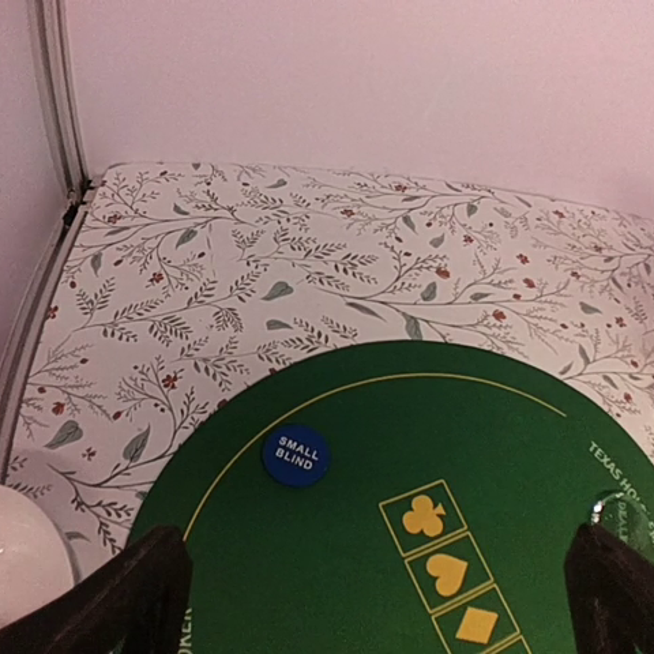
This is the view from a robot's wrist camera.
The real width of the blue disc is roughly 5 cm.
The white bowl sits 21 cm from the camera.
